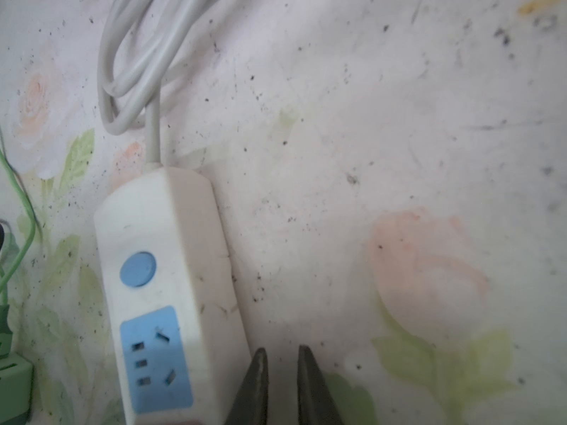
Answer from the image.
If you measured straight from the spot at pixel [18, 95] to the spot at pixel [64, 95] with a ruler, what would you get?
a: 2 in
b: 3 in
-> b
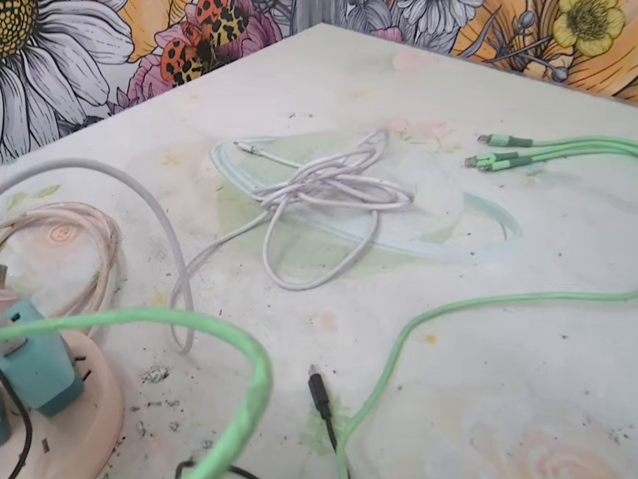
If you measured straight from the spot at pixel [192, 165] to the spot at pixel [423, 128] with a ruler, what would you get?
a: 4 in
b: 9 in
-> b
